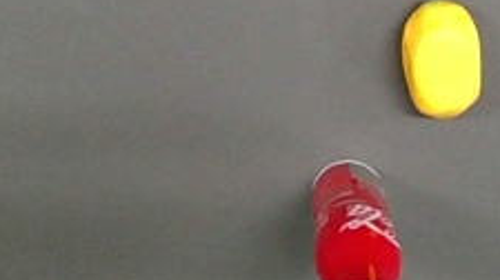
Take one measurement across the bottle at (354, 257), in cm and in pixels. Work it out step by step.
Physical size ≈ 5.0 cm
Edges: (316, 260), (400, 254)
Apparent size = √((400 - 316)² + (260 - 254)²) = 84 px
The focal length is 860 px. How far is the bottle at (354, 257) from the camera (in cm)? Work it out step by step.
Distance from the camera = focal length · physical size / apparent size = 860 · 5.0 / 84 = 51.2 cm
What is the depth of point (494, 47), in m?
0.605
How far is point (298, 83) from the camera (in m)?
0.608
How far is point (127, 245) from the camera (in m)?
0.628
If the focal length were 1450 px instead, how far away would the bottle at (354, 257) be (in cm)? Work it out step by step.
Distance from the camera = focal length · physical size / apparent size = 1450 · 5.0 / 84 = 86.3 cm
